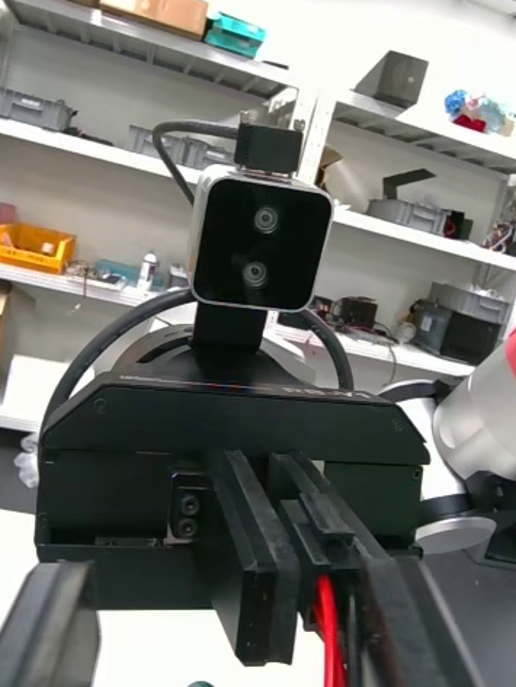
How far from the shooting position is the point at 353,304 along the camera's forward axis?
309.6 cm

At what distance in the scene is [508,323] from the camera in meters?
2.97

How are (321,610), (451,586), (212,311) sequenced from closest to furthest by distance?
(321,610) < (212,311) < (451,586)

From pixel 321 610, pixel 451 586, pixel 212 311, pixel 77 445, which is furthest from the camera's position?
pixel 451 586

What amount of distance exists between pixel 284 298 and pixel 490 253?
2.91 meters

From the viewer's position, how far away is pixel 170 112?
2.65 metres

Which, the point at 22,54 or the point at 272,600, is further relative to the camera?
the point at 22,54

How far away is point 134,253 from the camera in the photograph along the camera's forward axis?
2.74 metres

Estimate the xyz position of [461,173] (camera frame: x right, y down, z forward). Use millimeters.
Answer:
(1105, -928, 3087)

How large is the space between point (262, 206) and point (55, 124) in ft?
7.96

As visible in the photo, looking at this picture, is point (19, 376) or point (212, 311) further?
point (19, 376)

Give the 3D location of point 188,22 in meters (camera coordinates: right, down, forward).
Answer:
(-0.262, -1.210, 2.075)

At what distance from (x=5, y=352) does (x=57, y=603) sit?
283.2 centimetres

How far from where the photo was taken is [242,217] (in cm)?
18.8

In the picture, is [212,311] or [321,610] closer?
[321,610]

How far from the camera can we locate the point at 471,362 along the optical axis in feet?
9.70

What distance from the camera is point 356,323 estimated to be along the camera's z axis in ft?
10.20

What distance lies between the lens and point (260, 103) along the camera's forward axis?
2.73 m

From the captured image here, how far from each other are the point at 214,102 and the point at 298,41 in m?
0.56

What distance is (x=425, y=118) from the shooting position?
2592mm

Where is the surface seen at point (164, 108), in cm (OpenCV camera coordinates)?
(-44.2, -112.0, 264.3)

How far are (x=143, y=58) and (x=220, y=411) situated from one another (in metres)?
2.73

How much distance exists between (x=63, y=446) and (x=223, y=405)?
0.157ft
